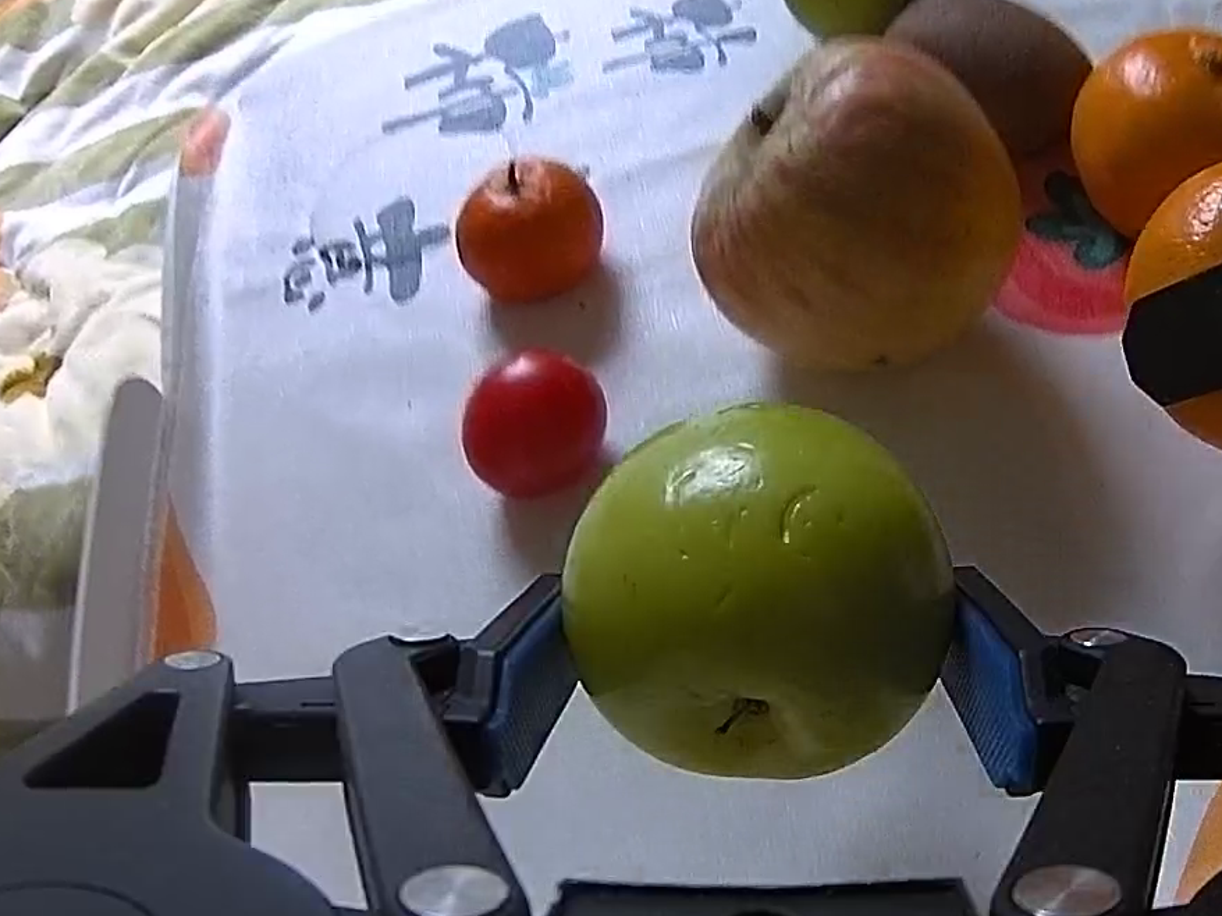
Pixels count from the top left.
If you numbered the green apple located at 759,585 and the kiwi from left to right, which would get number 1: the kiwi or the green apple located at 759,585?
the green apple

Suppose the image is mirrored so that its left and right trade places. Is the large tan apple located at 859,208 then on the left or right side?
left

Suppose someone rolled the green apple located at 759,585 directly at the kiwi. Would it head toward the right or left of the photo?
right

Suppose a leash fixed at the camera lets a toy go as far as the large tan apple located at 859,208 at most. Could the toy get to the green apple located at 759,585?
yes

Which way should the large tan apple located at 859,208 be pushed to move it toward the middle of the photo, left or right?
left

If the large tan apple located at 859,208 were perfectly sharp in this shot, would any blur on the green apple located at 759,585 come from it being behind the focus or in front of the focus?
in front of the focus

